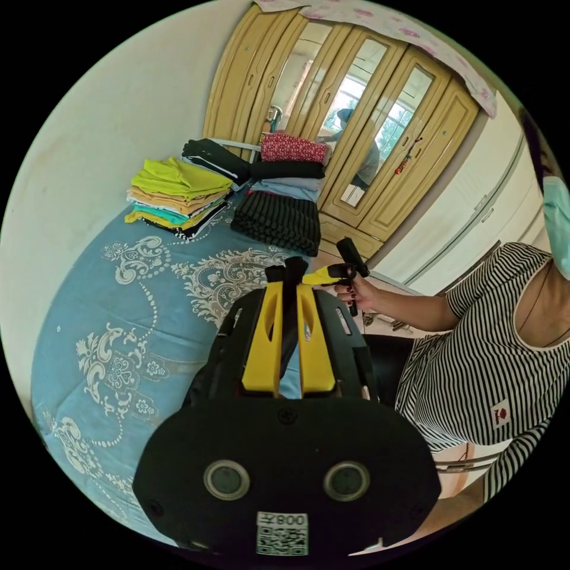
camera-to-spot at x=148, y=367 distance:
39 centimetres
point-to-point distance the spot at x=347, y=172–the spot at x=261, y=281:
130 centimetres
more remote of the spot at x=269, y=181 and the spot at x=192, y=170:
the spot at x=269, y=181
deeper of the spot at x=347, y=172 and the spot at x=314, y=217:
the spot at x=347, y=172
